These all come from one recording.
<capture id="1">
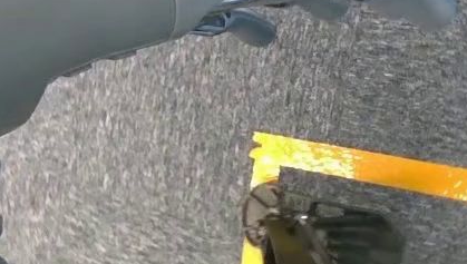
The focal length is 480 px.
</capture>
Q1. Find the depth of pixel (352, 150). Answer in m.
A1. Approx. 0.485 m

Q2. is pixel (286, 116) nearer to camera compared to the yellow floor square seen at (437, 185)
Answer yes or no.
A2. No

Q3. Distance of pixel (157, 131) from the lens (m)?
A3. Approx. 0.610 m

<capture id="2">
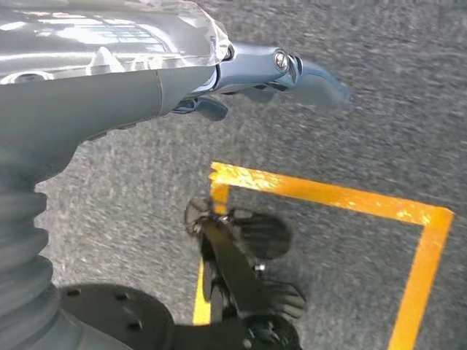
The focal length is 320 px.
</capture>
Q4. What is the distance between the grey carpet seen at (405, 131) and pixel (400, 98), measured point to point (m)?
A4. Approx. 0.048 m

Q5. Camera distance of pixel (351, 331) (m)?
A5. Approx. 0.444 m

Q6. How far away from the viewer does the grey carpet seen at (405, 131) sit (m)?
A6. Approx. 0.425 m

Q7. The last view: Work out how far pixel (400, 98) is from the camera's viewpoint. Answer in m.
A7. Approx. 0.429 m

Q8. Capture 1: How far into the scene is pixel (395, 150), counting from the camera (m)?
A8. Approx. 0.465 m

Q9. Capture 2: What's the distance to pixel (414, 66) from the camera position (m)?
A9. Approx. 0.421 m

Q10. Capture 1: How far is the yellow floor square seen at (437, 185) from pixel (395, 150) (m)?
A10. Approx. 0.055 m

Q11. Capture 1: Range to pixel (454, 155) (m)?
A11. Approx. 0.436 m

